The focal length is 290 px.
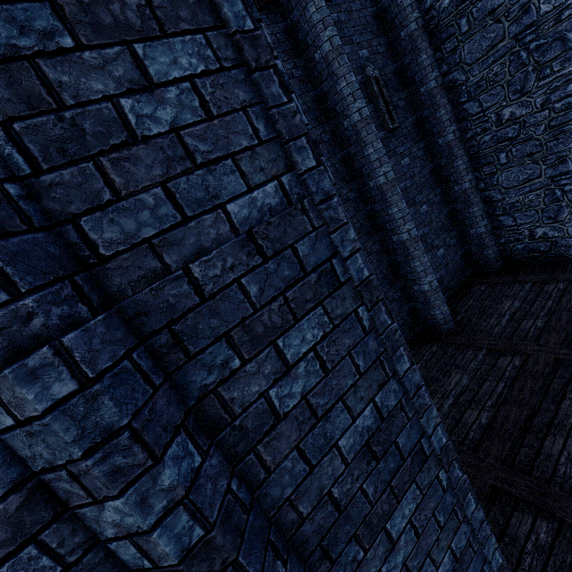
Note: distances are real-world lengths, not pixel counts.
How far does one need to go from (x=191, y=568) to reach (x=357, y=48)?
32.5ft

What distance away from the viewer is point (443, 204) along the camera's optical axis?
30.1ft

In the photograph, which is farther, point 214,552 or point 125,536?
point 214,552

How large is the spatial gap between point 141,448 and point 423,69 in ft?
34.2

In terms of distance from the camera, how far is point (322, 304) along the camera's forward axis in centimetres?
167

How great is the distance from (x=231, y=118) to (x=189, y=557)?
1909 mm

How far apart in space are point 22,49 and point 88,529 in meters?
1.80

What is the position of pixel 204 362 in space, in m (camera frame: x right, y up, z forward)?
(-0.38, -0.35, 1.32)

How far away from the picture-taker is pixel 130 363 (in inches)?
43.3

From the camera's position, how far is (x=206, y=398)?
1.32m

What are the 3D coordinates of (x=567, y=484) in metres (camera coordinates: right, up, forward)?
(3.83, -2.71, 3.90)

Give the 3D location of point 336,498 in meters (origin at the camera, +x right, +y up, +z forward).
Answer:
(0.30, -1.24, 1.68)

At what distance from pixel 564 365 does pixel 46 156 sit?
779 centimetres

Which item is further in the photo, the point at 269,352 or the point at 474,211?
the point at 474,211

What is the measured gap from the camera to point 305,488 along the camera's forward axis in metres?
1.57

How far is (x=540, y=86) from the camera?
667 centimetres

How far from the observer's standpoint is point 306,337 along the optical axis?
1605 mm

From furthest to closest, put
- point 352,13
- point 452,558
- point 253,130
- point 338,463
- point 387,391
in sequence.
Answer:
point 352,13 > point 452,558 > point 387,391 > point 338,463 > point 253,130

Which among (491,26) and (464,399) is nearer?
(464,399)

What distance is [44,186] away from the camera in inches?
41.7

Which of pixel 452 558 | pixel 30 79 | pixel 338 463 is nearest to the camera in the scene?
pixel 30 79

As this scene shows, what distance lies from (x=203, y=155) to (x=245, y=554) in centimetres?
179

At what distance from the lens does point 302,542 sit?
1553 millimetres
